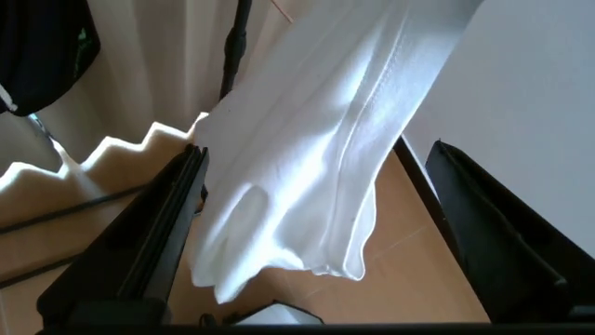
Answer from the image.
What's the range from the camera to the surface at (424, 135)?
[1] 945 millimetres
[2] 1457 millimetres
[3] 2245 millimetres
2
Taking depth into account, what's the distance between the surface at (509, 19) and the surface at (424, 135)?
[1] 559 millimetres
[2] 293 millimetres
1
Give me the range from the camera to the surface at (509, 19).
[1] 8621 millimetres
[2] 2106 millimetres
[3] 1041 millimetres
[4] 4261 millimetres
3
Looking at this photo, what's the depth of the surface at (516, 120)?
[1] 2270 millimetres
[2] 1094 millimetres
2
